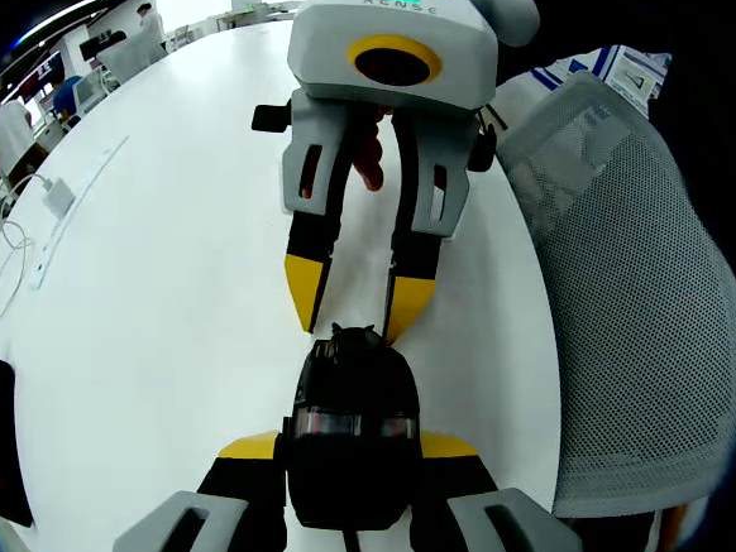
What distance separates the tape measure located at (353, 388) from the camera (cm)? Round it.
Its depth is about 8 cm.
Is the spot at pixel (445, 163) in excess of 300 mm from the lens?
nope
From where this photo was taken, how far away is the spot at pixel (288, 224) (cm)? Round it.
21 cm or so.
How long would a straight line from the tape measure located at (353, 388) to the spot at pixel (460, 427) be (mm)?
~116 mm
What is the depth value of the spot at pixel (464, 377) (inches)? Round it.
Somewhere near 7 in.
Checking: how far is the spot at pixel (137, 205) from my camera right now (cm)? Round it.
About 21 cm from the camera.
